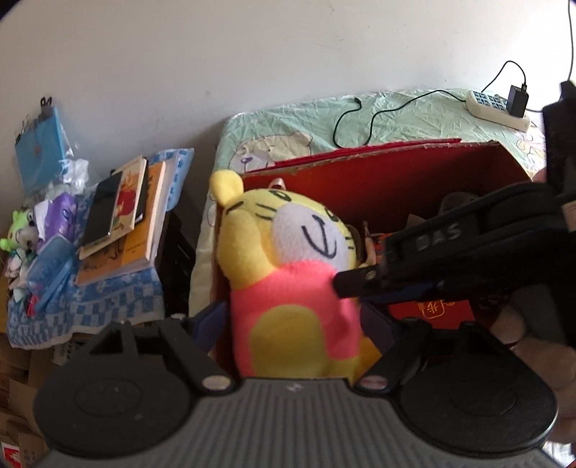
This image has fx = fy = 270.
Prompt: Depth to point 399,376, please. Measure in inches. Number only.
Response: 2.4

Prompt: Next: point 454,101 or point 354,210, which is closer to the camera?
Response: point 354,210

Prompt: I want to know how far point 497,247 is from point 97,244. Measure in inches. Number only.
Response: 19.6

